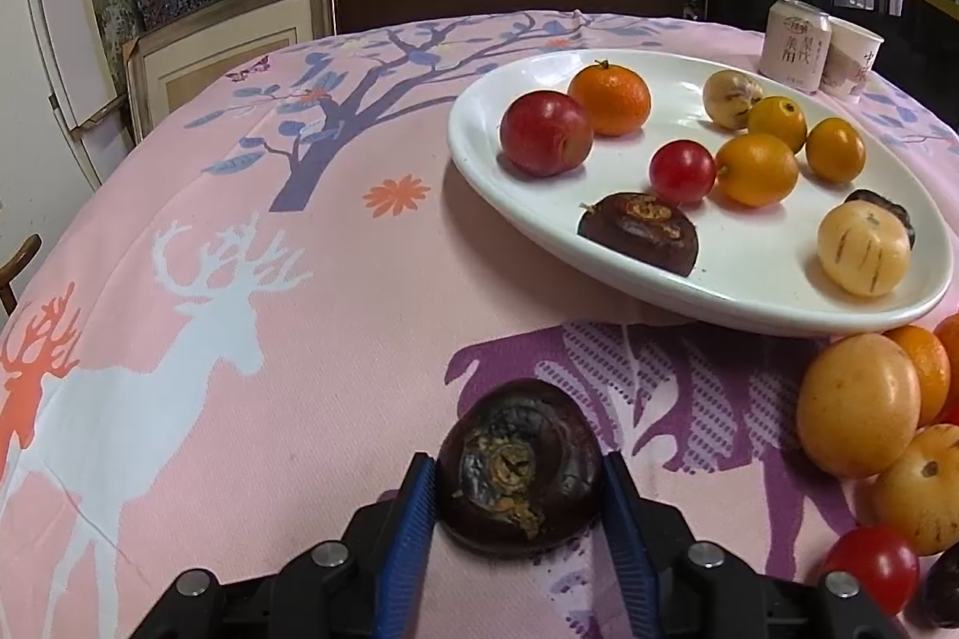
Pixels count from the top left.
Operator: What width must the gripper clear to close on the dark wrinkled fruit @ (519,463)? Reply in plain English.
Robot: Width-wise, the dark wrinkled fruit @ (519,463) comes in at 4.0 cm.
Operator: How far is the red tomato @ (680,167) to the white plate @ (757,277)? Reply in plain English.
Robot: From the red tomato @ (680,167) to the white plate @ (757,277) it is 5.5 cm.
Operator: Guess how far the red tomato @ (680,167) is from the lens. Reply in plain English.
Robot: In camera coordinates, the red tomato @ (680,167) has a depth of 17.5 cm.
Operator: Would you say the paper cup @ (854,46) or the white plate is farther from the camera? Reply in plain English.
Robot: For the paper cup @ (854,46) versus the white plate, the deeper object is the paper cup.
